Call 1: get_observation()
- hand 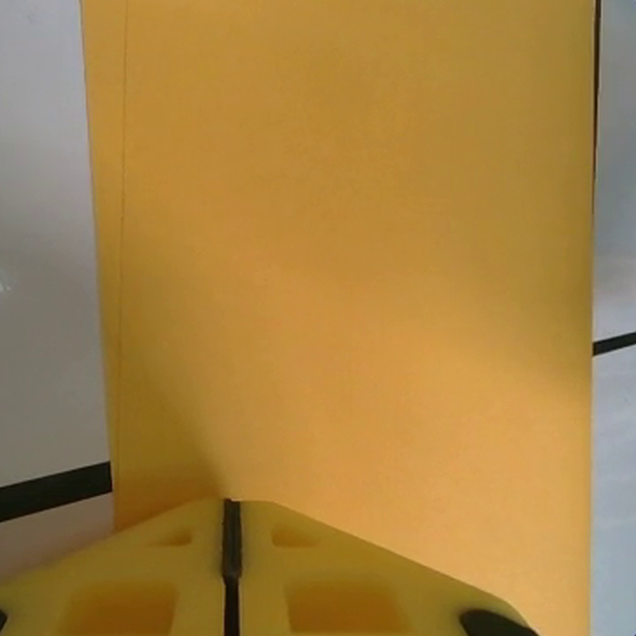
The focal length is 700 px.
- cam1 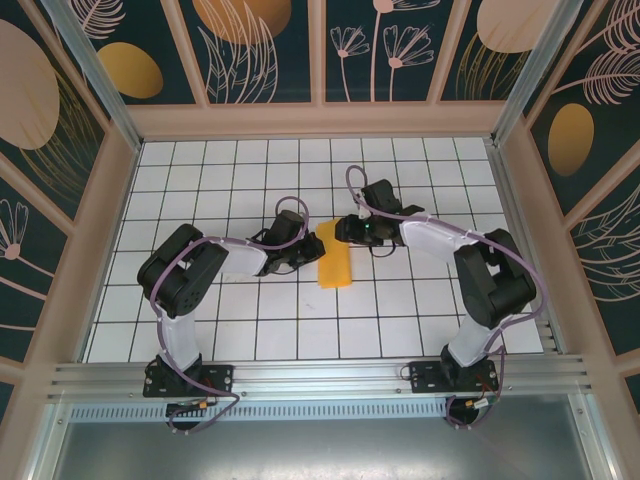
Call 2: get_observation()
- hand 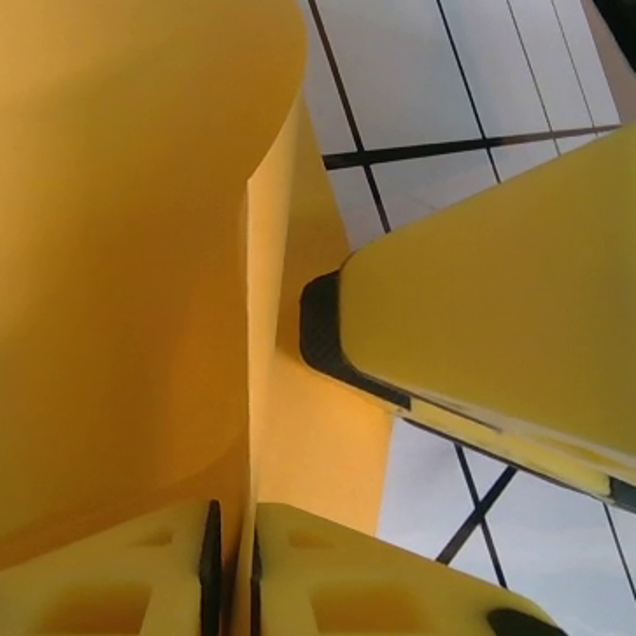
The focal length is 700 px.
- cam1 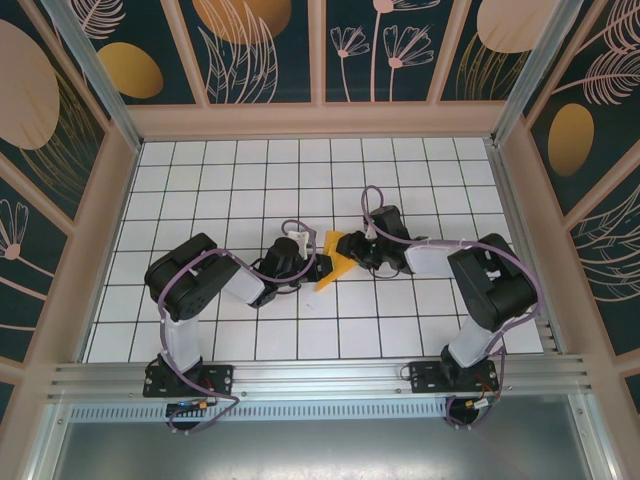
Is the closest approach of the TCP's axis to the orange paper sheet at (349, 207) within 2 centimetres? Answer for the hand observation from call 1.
No
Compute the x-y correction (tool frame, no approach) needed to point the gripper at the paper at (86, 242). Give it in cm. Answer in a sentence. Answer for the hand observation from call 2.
You'd go 2.3 centimetres left and 2.9 centimetres up.
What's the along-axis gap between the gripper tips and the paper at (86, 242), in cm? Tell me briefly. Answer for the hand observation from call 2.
Approx. 3.2 centimetres.
